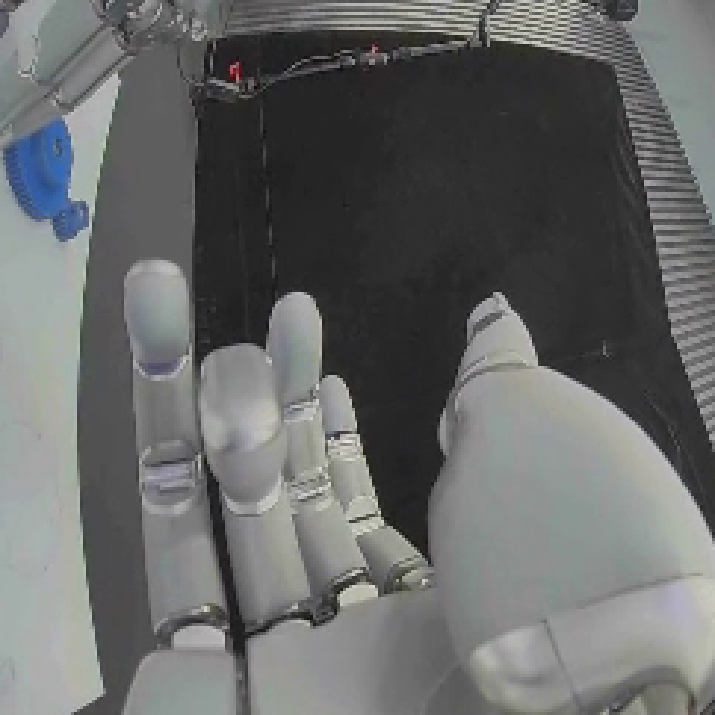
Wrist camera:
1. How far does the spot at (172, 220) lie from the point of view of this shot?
50.1 centimeters
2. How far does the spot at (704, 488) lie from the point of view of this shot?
89.4 centimeters
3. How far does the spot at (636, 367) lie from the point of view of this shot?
96.4 centimeters
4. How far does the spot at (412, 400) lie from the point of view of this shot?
91.0 centimeters
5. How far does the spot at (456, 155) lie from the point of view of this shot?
103.2 centimeters
